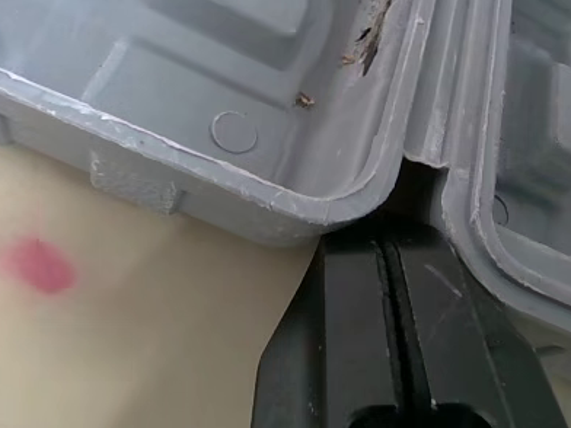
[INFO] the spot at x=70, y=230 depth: 9.3 cm
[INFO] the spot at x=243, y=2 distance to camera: 10.9 cm
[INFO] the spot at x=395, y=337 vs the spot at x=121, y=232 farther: the spot at x=121, y=232
